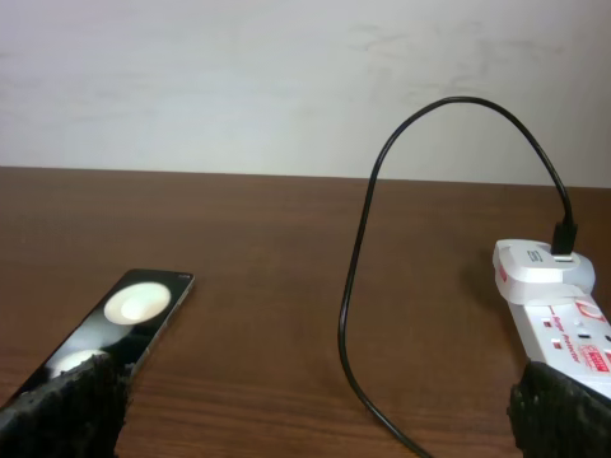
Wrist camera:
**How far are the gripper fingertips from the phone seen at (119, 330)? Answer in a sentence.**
From the fingertips, the distance to the phone seen at (119, 330) comes to 11.9 in.

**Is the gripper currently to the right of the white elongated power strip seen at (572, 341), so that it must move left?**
No.

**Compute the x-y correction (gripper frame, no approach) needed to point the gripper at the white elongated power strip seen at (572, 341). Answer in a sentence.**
Move the gripper 7.2 in to the right and 5.2 in down.

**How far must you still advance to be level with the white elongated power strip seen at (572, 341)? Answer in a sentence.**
In the pointing direction, the distance still to close between the jaws and the white elongated power strip seen at (572, 341) is 6.7 in.

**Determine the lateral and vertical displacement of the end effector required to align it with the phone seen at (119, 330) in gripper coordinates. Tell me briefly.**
It's 6.7 in to the left and 5.8 in down.

